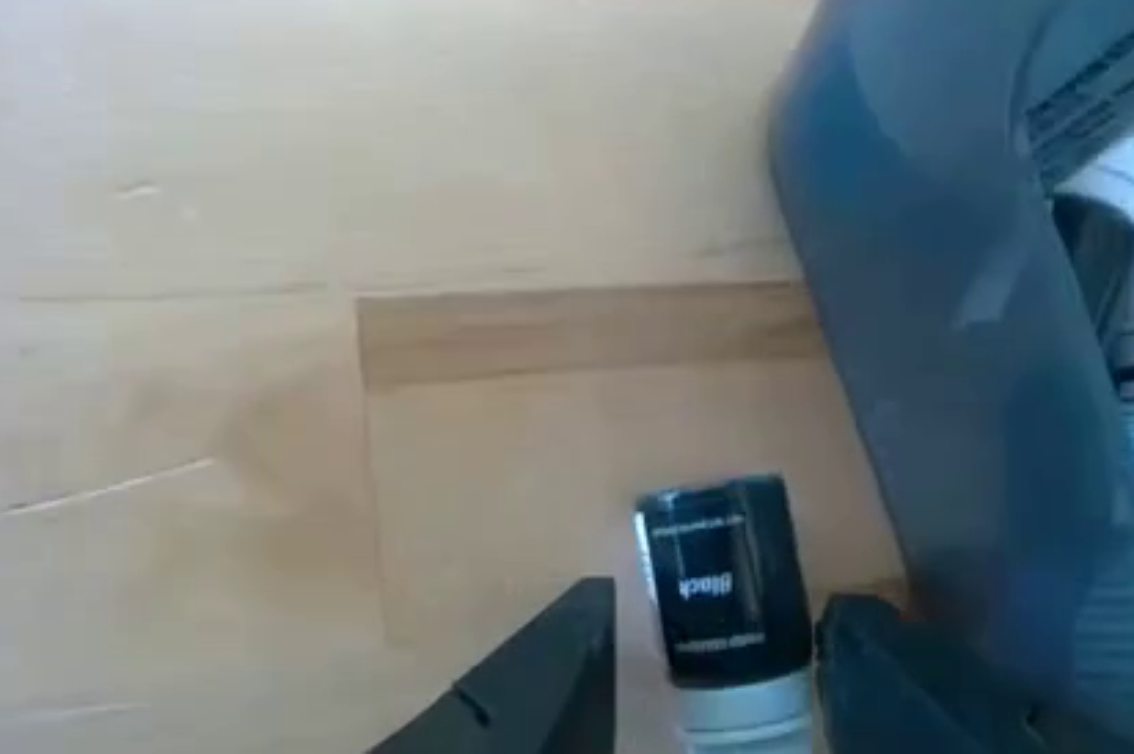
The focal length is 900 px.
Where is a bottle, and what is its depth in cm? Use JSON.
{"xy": [711, 529], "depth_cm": 10.2}
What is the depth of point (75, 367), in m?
0.097
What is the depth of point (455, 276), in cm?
10.9
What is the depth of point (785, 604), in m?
0.102
